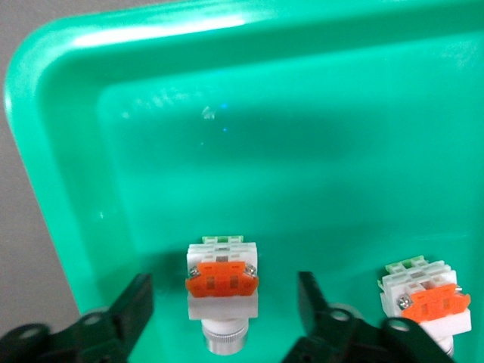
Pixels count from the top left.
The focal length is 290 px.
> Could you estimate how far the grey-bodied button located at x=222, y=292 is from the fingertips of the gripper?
16 mm
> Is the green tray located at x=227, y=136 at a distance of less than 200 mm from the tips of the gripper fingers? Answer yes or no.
Yes
